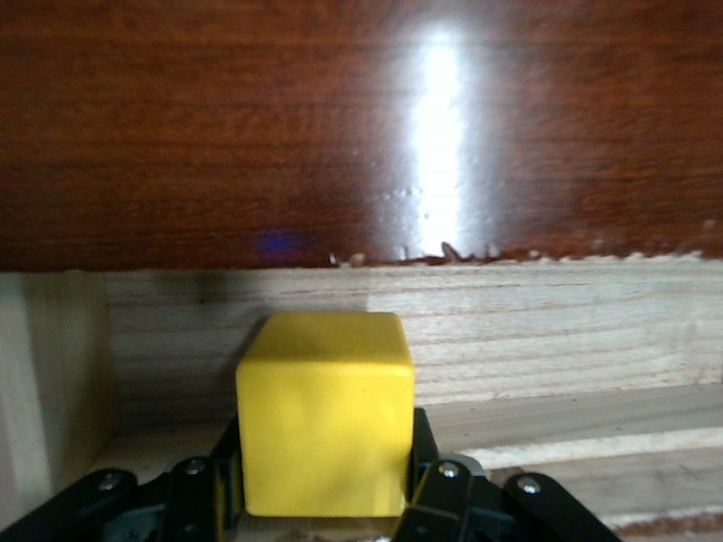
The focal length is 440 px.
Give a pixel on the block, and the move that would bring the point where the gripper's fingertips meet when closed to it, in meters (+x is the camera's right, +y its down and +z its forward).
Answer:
(324, 411), offset (0.000, -0.021, -0.043)

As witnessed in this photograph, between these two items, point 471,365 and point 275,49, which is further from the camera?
point 471,365

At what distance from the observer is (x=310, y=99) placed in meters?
0.09

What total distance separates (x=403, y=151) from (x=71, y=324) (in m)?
0.13

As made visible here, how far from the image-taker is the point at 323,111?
9.3 centimetres

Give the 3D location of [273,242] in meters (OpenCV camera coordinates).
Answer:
(-0.020, -0.007, 0.096)

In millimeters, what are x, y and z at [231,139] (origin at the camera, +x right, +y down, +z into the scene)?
(-28, -28, 92)

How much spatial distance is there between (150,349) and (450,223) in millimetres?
141

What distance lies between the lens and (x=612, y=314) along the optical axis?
0.681ft

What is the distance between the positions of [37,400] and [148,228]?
0.261 ft

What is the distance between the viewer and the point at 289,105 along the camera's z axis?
0.303ft

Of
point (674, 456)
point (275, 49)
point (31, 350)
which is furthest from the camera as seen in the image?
point (674, 456)

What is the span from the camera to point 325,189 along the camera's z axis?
9.6cm

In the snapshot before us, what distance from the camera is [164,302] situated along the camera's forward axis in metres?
0.18

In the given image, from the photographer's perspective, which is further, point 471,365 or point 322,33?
point 471,365

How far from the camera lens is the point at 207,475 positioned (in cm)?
11.3

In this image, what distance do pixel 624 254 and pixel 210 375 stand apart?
15.8 centimetres

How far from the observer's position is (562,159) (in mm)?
102
